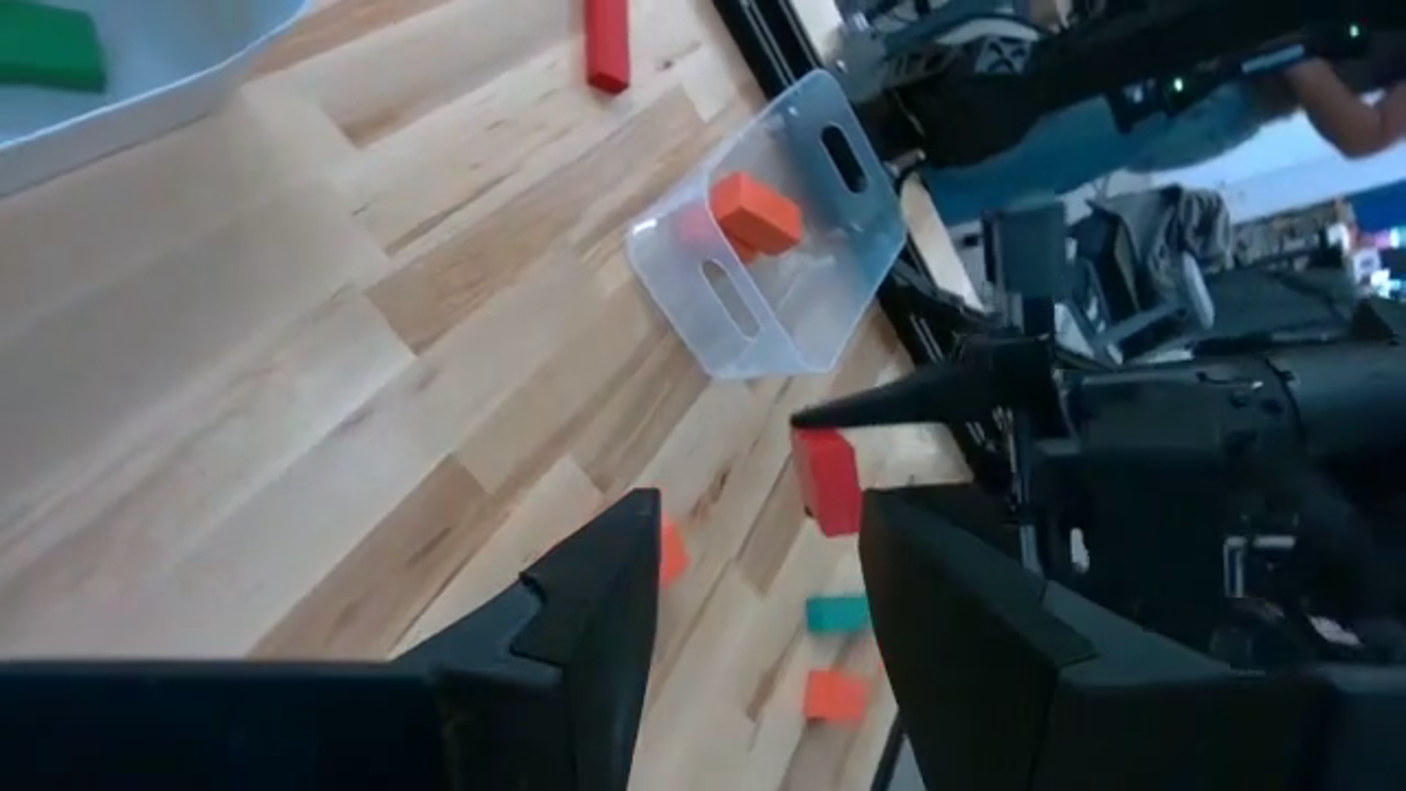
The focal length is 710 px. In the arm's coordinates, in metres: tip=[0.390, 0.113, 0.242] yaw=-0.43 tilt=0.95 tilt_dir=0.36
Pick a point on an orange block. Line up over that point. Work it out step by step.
Orange block: at (838, 691)
Going straight down, the gripper lands at: (292, 571)
Error right in the picture: about 0.341 m
Error up in the picture: about -0.072 m
Picture right, in the arm's axes = (cos(yaw), sin(yaw)) = (cos(-0.43), sin(-0.43)) = (0.909, -0.417)
Picture up, in the arm's axes = (-sin(yaw), cos(yaw)) = (0.417, 0.909)
Move = error right * picture right + error up * picture up = 0.341 * (0.909, -0.417) + (-0.072) * (0.417, 0.909) = (0.280, -0.208) m
New position = tip + move = (0.390, 0.113) + (0.280, -0.208) = (0.670, -0.095) m
Length of the move = sqrt(0.280^2 + (-0.208)^2) = 0.349 m
Lined up already (within 0.02 m)? 0.349 >= 0.02, so no
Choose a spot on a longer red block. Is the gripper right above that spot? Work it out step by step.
Longer red block: at (611, 78)
Going straight down, the gripper lands at: (292, 571)
Error right in the picture: about 0.132 m
Error up in the picture: about 0.300 m
Picture right, in the arm's axes = (cos(yaw), sin(yaw)) = (cos(-0.43), sin(-0.43)) = (0.909, -0.417)
Picture up, in the arm's axes = (-sin(yaw), cos(yaw)) = (0.417, 0.909)
Move = error right * picture right + error up * picture up = 0.132 * (0.909, -0.417) + 0.300 * (0.417, 0.909) = (0.245, 0.218) m
New position = tip + move = (0.390, 0.113) + (0.245, 0.218) = (0.635, 0.331) m
Length of the move = sqrt(0.245^2 + 0.218^2) = 0.328 m
Lined up (within 0.02 m)? 0.328 >= 0.02, so no
